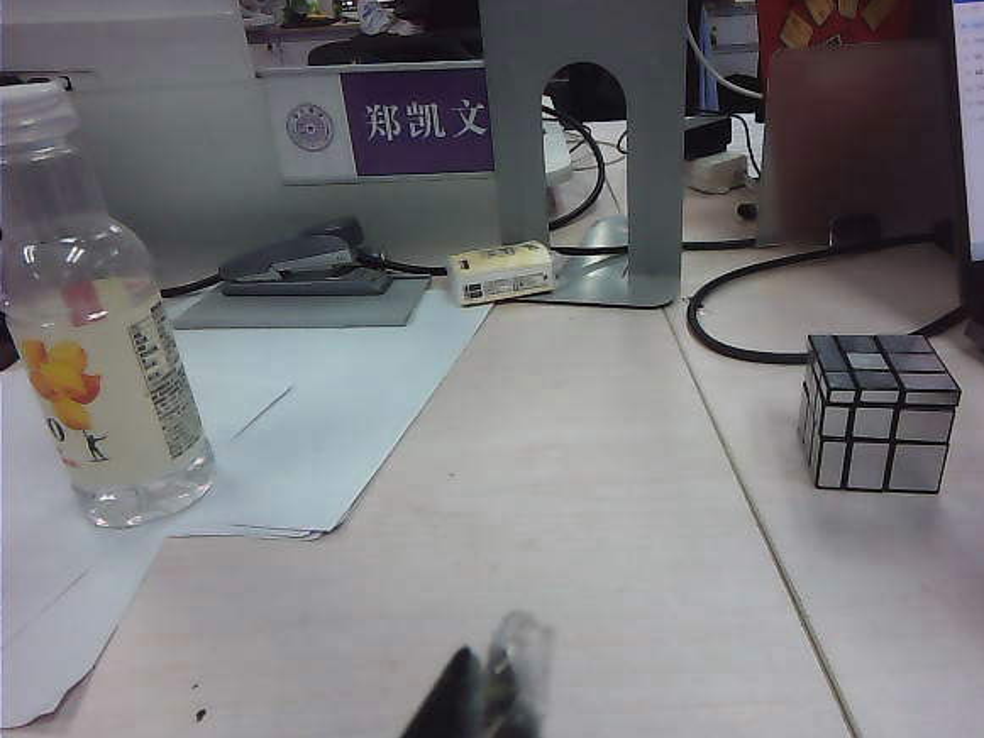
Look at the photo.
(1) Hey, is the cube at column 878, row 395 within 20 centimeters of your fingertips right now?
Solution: No.
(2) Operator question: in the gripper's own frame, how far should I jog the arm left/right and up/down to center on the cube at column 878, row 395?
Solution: 15.3 centimeters right and 11.6 centimeters down.
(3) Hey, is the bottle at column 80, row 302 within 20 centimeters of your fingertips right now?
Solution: No.
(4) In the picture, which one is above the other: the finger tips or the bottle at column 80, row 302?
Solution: The bottle at column 80, row 302.
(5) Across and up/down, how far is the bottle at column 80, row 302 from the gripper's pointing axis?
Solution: 19.7 centimeters left and 7.0 centimeters down.
